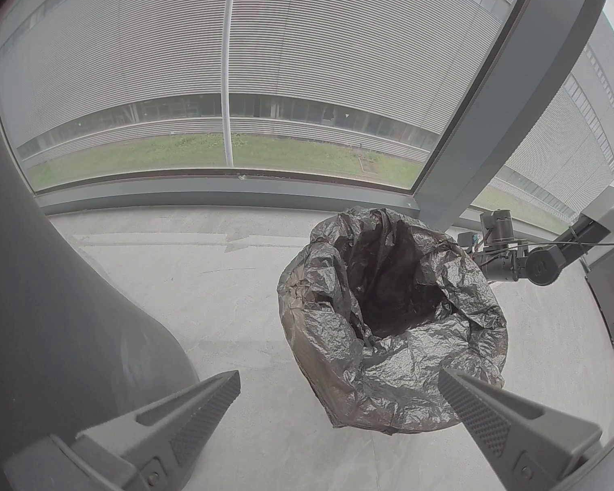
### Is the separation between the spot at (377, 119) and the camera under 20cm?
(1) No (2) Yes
(1) No

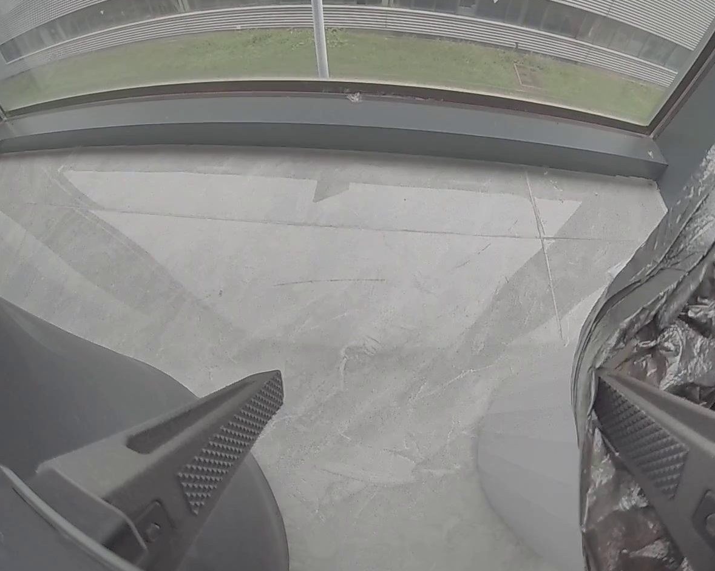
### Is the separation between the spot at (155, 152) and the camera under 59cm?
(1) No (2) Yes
(2) Yes

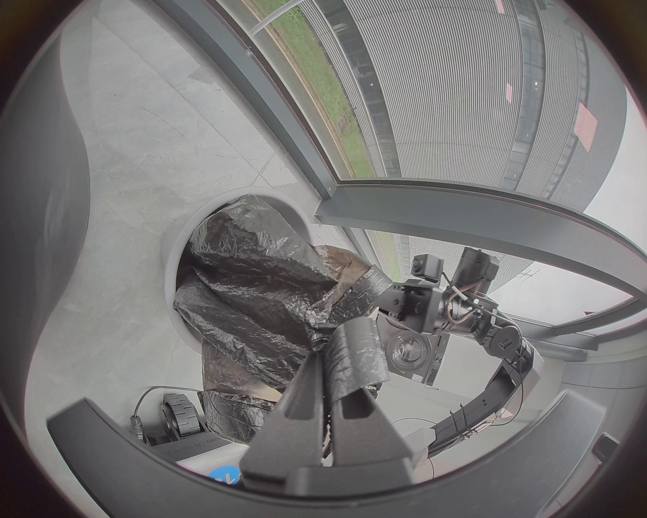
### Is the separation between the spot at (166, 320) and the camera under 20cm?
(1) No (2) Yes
(1) No

